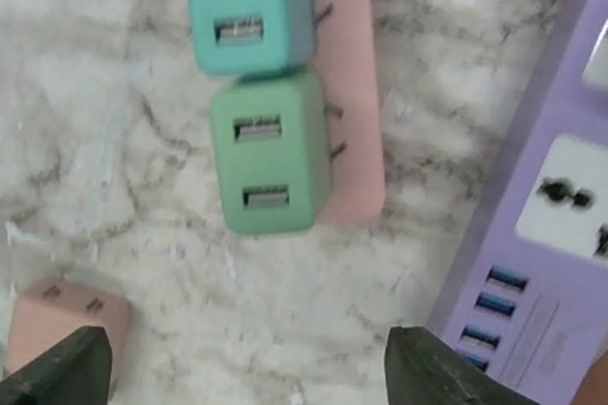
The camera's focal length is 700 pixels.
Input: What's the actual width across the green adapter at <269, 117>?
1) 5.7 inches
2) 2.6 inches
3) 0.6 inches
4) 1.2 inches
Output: 4
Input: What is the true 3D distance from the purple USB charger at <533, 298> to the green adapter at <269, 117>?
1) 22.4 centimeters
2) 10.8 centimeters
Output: 2
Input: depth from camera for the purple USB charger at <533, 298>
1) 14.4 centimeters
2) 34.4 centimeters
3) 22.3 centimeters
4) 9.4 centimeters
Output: 3
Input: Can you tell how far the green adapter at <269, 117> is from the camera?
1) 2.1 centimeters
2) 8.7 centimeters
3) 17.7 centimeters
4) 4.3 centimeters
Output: 3
